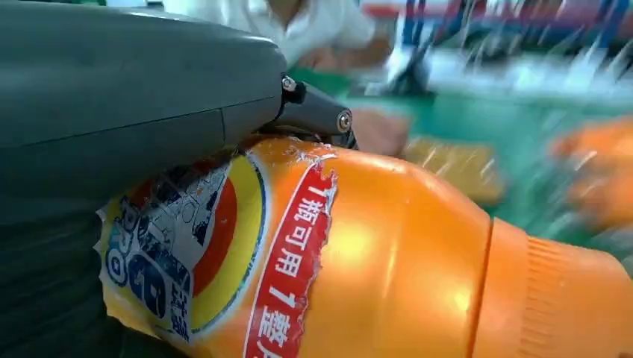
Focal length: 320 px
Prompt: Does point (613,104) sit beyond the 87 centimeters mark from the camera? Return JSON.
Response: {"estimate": false}

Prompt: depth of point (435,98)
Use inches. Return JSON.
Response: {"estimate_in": 24.7}

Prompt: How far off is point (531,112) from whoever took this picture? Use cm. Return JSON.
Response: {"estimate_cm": 56.0}

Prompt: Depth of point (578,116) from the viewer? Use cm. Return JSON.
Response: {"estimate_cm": 54.3}

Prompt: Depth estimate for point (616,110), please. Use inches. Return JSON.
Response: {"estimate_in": 22.0}

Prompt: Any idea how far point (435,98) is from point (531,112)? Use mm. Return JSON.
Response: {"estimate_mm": 167}

